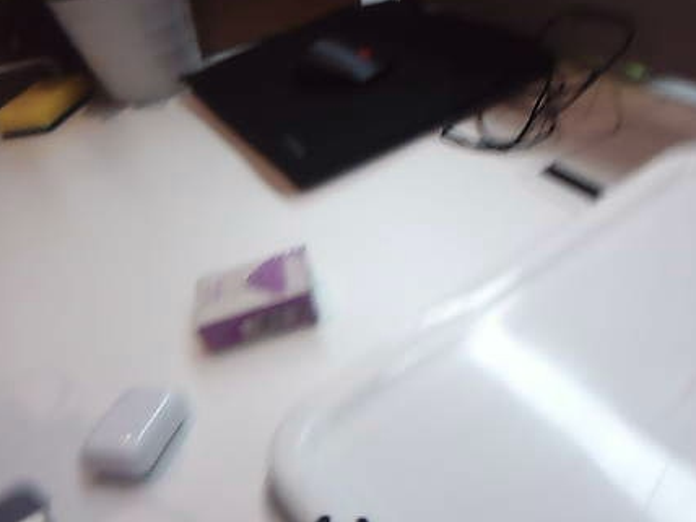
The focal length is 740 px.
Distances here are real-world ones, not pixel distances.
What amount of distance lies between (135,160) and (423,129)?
31.4 centimetres

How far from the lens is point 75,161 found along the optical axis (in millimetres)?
824

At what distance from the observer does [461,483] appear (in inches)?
6.63

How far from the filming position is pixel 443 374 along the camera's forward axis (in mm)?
192

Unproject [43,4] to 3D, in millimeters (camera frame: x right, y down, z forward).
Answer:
(-382, -324, 977)

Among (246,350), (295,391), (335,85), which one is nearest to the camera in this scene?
(295,391)

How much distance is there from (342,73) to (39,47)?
1.668ft

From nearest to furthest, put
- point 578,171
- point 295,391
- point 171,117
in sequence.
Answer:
point 295,391
point 578,171
point 171,117

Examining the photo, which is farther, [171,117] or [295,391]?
[171,117]

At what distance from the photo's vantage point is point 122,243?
641 mm

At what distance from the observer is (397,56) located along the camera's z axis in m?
0.762

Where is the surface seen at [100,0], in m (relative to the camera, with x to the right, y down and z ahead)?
(-0.273, -0.289, 0.852)

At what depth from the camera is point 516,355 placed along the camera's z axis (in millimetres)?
192

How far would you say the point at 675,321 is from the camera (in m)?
0.176

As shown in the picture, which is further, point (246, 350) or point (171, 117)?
point (171, 117)

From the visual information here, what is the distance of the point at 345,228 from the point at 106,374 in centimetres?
19.5

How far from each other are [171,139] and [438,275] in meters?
0.429

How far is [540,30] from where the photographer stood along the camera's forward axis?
27.15 inches

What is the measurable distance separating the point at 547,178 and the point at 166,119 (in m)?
0.482

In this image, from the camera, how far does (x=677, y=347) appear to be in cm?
17.0

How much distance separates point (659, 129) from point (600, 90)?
9.6 centimetres

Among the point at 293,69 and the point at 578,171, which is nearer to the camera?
the point at 578,171

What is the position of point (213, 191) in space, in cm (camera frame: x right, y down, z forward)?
(-12.0, -6.3, 67.8)
